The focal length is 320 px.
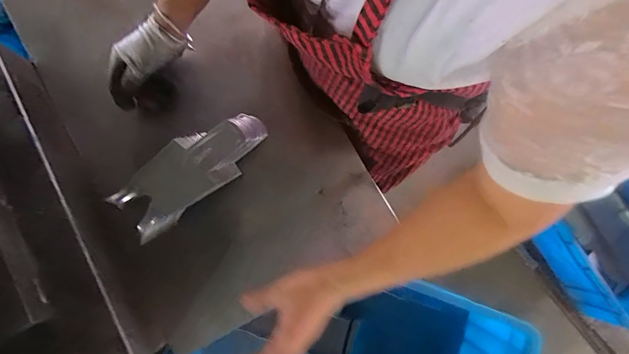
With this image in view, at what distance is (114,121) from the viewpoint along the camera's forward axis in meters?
0.48

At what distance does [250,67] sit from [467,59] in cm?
35.1

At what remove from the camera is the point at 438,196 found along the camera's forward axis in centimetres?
32.9

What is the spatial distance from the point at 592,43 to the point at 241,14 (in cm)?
46.1

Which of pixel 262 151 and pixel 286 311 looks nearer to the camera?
pixel 286 311

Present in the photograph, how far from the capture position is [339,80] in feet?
1.28

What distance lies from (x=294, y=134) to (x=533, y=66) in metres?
0.33

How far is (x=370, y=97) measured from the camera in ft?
1.24

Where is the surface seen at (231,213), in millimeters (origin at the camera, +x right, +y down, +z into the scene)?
(-114, 50, 437)

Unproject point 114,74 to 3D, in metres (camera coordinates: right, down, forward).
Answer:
(-0.262, -0.134, 0.418)

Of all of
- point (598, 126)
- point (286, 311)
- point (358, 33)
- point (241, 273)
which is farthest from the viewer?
point (241, 273)

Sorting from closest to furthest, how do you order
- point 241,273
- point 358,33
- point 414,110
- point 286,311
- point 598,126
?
point 598,126, point 358,33, point 286,311, point 414,110, point 241,273

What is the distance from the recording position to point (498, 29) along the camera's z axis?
162 mm

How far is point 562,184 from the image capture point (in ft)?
0.70

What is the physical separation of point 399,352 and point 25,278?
54.7cm

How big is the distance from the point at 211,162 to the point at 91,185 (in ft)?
0.61

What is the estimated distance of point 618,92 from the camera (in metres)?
0.15

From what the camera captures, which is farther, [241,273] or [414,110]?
[241,273]

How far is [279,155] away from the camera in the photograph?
45.9 centimetres

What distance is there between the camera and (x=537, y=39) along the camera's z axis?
5.89 inches

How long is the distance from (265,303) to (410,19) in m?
0.31

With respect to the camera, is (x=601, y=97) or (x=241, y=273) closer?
(x=601, y=97)

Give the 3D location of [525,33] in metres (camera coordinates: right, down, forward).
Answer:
(0.100, -0.068, 0.151)
